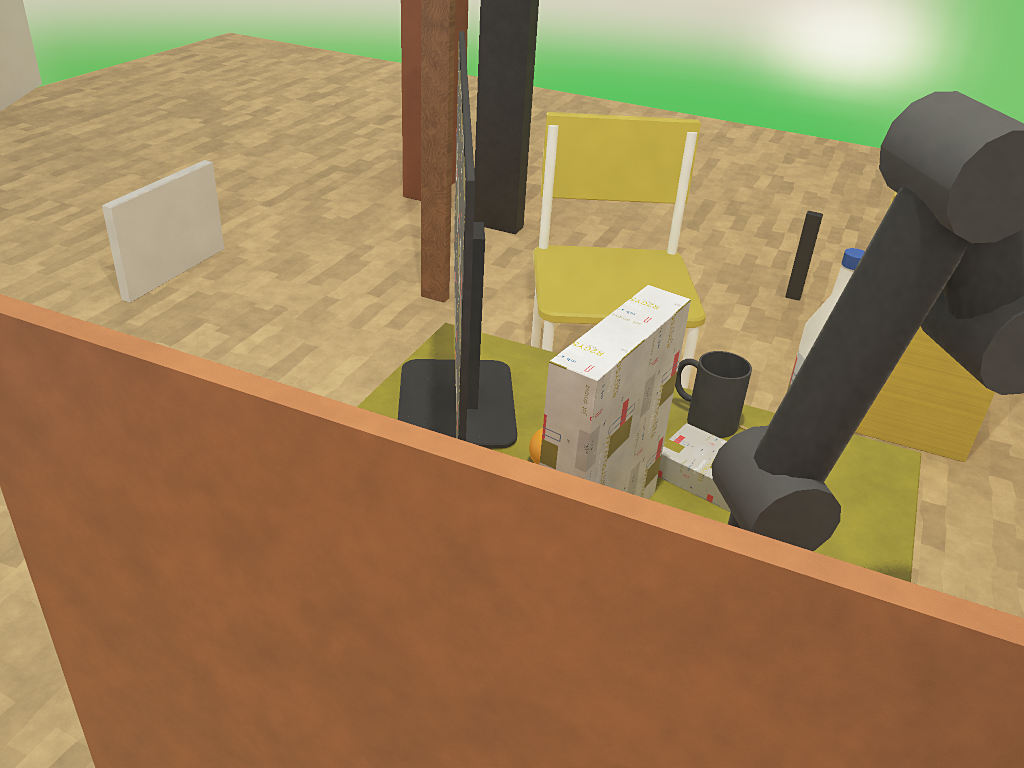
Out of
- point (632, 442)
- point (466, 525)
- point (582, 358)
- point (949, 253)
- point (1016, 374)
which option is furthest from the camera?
point (632, 442)

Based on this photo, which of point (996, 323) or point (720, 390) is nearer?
point (996, 323)

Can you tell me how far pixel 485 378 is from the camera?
137.8cm

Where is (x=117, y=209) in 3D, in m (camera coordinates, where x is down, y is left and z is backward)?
(-0.577, 1.304, -2.958)

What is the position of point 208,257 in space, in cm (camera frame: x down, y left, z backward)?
(-48.7, 116.8, -344.4)

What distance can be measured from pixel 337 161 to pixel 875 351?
12.950 feet

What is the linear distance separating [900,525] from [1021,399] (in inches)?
83.70

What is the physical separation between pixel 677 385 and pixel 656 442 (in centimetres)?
24.4

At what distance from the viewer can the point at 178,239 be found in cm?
326.3

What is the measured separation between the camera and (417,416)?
1286 mm

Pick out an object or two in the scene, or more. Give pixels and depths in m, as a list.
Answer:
- box (616,394): 0.934 m
- monitor (438,375): 1.378 m

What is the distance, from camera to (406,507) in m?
0.57

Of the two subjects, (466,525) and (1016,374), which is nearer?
(466,525)

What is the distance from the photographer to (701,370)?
4.154 feet

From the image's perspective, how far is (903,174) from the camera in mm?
741

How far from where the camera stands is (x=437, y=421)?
4.194 ft

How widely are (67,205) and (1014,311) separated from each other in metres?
3.86

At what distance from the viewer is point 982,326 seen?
77.6 centimetres
